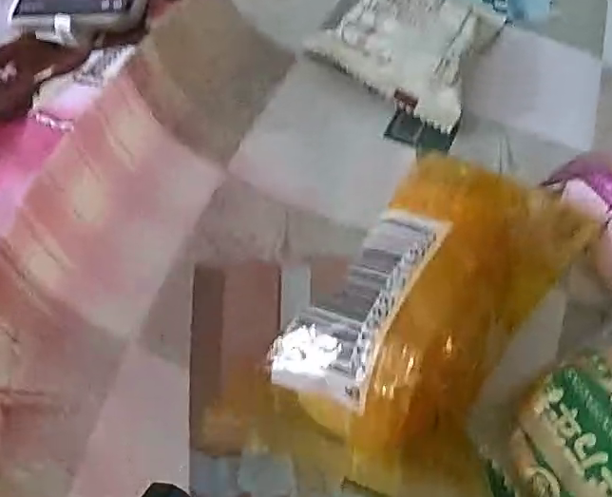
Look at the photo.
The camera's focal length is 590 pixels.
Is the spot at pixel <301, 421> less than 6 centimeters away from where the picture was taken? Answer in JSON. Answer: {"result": false}
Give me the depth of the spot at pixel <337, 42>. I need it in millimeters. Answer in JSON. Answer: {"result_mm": 213}
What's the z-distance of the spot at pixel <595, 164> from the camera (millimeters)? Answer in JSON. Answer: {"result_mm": 170}
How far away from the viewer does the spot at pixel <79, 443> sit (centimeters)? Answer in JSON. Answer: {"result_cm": 14.4}
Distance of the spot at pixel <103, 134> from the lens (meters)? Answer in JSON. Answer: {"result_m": 0.166}
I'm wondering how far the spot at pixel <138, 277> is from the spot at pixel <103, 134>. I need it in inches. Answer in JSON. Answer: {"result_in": 1.7}
